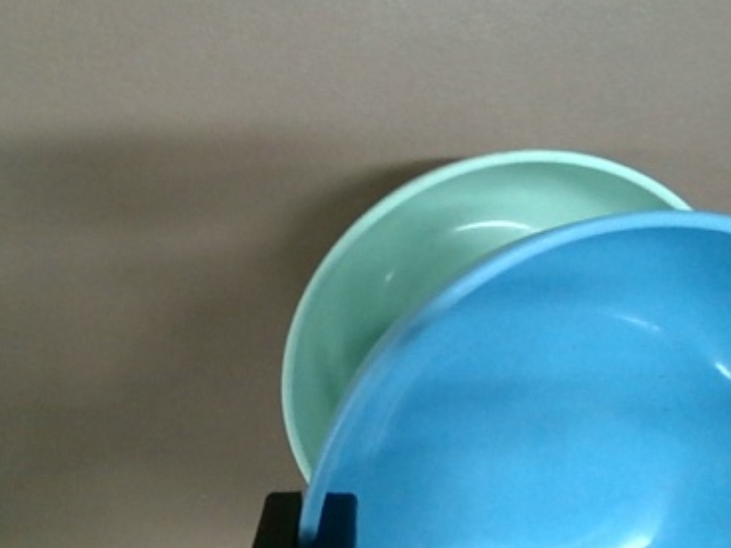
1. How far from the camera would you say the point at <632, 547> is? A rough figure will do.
18 cm
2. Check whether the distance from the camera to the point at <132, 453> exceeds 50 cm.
no
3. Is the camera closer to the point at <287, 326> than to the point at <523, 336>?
no
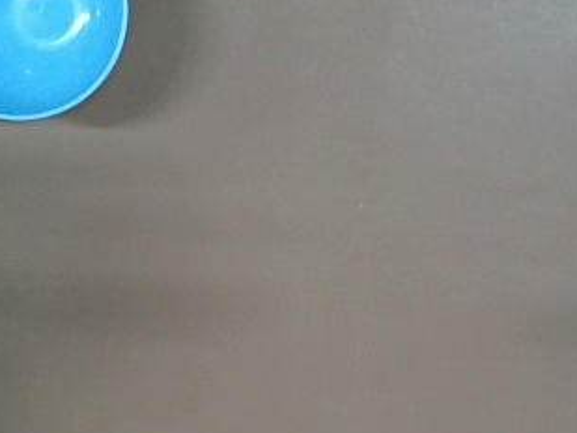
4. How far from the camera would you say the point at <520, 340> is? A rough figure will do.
53 cm
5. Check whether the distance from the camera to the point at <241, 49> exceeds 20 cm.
yes
